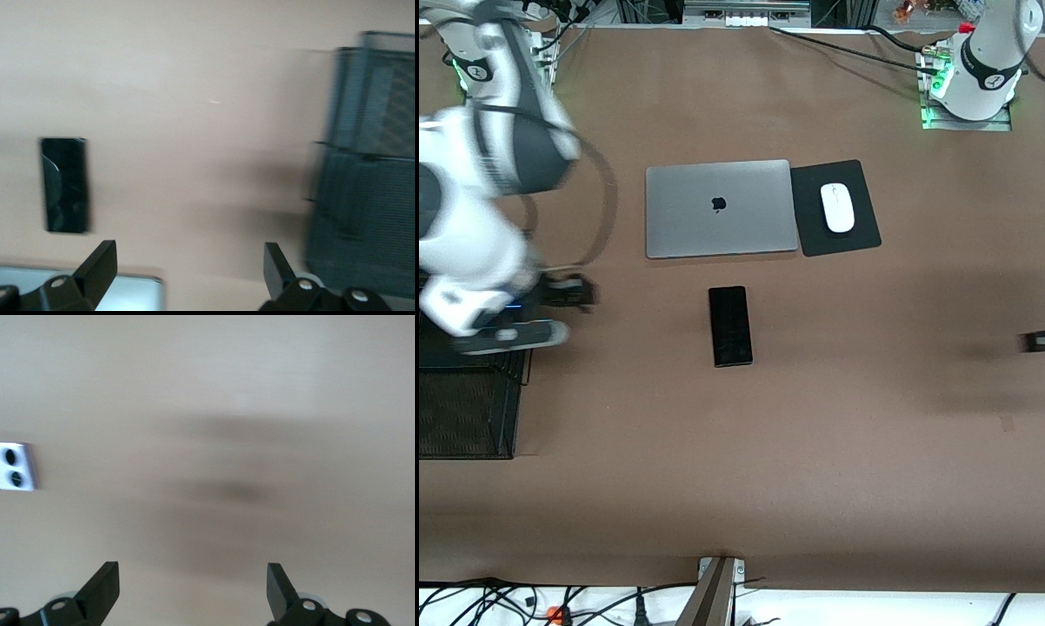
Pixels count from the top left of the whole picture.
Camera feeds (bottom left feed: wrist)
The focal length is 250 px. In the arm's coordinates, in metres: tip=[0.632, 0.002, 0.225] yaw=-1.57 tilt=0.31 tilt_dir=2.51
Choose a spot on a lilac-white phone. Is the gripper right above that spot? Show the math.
Lilac-white phone: at (16, 466)
Going straight down, the gripper lands at: (231, 463)
Error right in the image ≈ -0.370 m
Error up in the image ≈ -0.012 m
Image right, in the arm's axes = (cos(yaw), sin(yaw)) = (cos(-1.57), sin(-1.57)) = (0.001, -1.000)
Image up, in the arm's axes = (-sin(yaw), cos(yaw)) = (1.000, 0.001)
Move = error right × image right + error up × image up = -0.370 × (0.001, -1.000) + (-0.012) × (1.000, 0.001) = (-0.012, 0.370) m
Target = tip + move = (0.632, 0.002) + (-0.012, 0.370) = (0.620, 0.372) m
Length of the move = √((-0.012)² + 0.370²) = 0.370 m
Lined up (within 0.02 m)? 0.370 ≥ 0.02, so no
